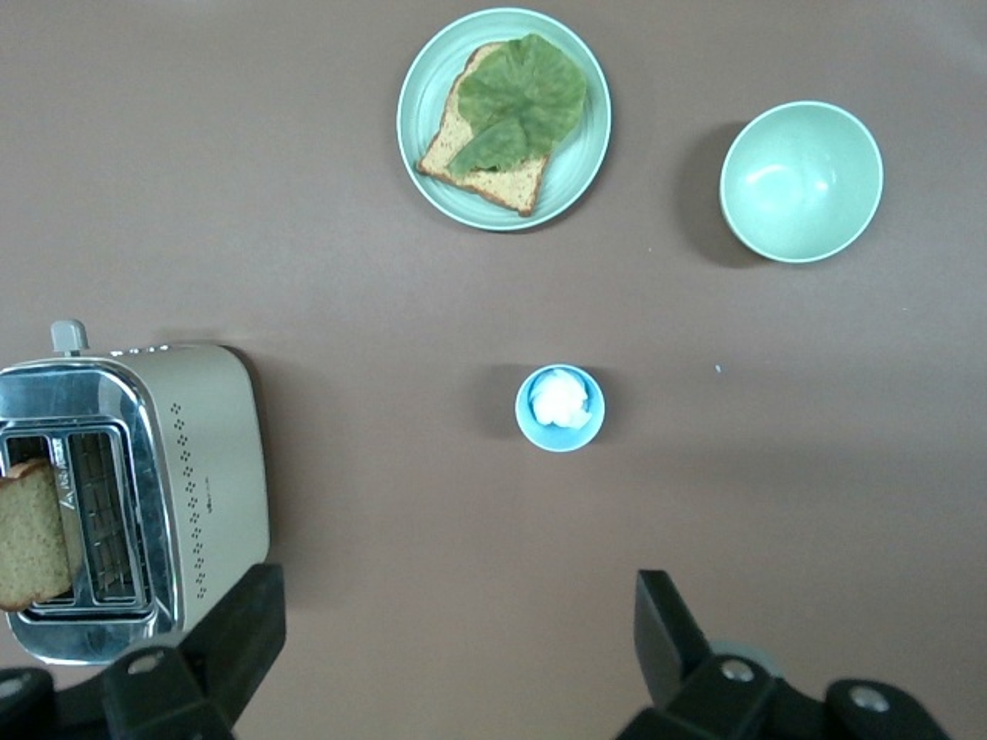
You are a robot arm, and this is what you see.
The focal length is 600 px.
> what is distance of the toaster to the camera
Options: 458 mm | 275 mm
458 mm
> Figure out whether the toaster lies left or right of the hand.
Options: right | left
left
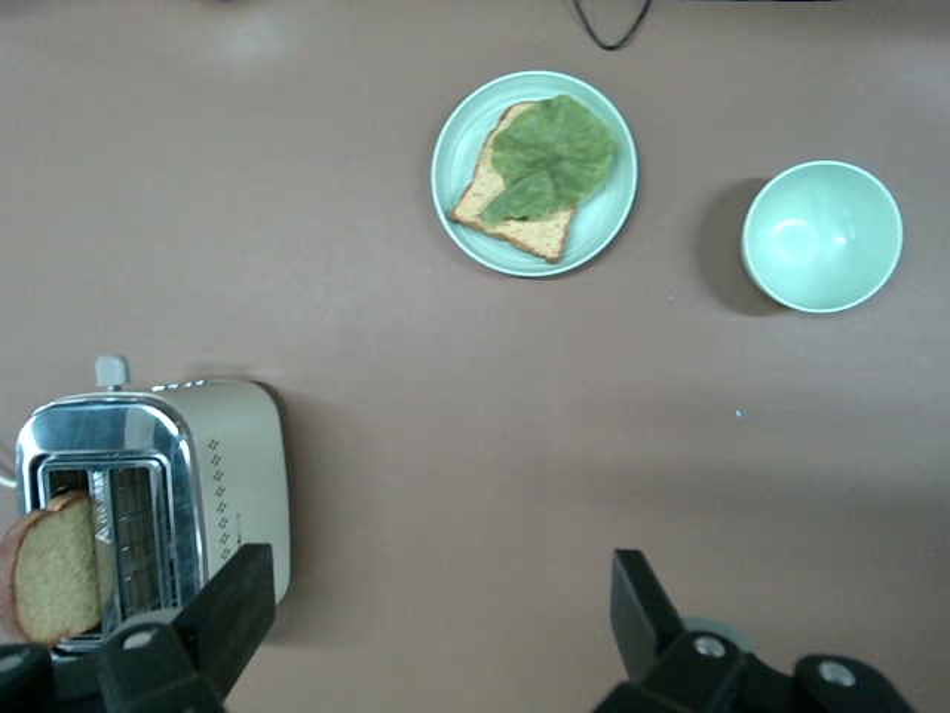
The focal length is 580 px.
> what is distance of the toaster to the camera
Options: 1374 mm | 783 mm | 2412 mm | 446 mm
446 mm
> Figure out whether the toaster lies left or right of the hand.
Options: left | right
left
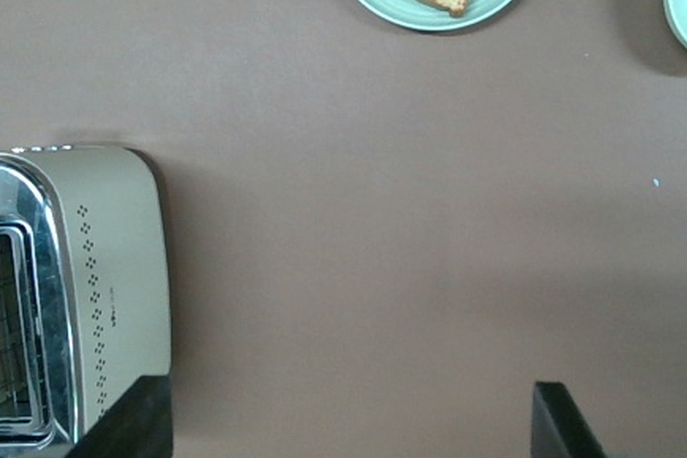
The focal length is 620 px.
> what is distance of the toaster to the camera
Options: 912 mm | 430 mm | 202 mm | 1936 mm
430 mm
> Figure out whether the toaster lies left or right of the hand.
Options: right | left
left
